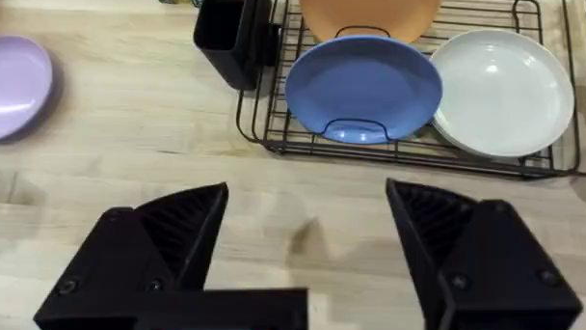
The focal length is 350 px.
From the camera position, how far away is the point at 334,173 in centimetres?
47.1

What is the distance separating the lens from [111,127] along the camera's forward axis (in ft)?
1.700

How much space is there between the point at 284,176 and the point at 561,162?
0.363m

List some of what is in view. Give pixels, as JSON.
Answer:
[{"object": "black cutlery holder", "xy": [233, 32]}]

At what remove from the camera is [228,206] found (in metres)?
0.472

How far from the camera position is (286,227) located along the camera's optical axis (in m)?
0.458

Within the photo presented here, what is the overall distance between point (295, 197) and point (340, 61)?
0.184m

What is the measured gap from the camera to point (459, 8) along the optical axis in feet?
1.724

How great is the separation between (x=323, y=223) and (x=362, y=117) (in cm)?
14.5

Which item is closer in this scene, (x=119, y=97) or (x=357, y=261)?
(x=357, y=261)

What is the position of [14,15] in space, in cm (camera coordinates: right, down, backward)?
(-46.2, -24.8, -59.2)

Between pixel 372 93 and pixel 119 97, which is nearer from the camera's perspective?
pixel 372 93

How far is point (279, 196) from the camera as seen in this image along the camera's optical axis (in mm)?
469

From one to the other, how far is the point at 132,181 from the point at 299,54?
29.9 cm

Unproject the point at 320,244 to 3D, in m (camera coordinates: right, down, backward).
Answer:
(0.035, 0.101, -0.448)

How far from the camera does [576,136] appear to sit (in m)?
0.448

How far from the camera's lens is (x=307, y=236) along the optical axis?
1.483 feet

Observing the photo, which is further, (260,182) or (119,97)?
(119,97)
